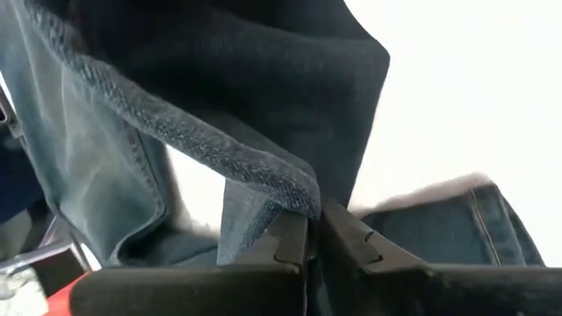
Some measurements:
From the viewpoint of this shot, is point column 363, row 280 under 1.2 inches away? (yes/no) No
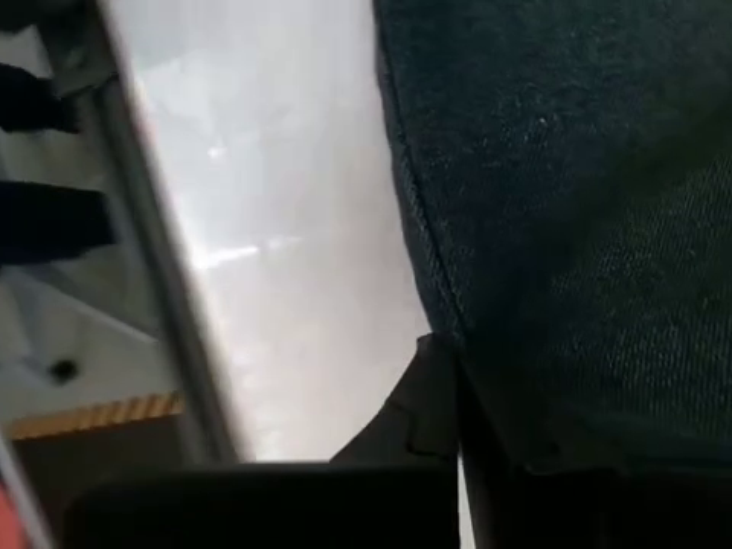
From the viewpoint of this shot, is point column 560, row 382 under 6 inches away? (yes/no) Yes
